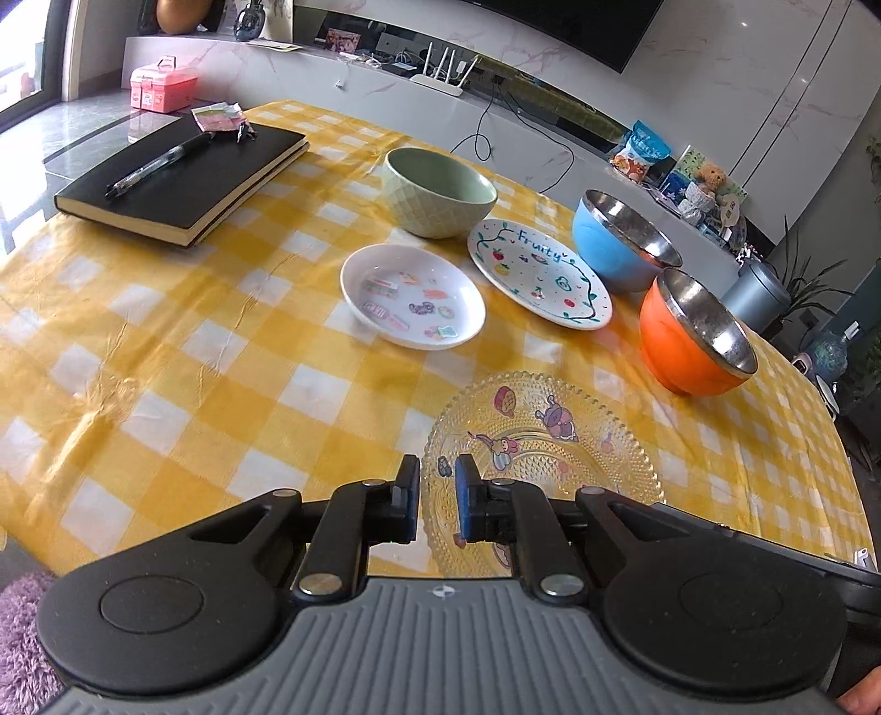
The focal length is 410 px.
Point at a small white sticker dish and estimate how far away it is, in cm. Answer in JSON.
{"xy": [413, 303], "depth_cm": 26.2}
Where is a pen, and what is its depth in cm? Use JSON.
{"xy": [158, 162], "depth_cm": 22.3}
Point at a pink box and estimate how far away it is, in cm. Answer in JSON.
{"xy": [163, 91], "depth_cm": 103.3}
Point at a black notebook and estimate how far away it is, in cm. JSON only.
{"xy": [183, 181], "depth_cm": 22.8}
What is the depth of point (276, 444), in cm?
17.1
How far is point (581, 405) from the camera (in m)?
0.21
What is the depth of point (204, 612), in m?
0.05
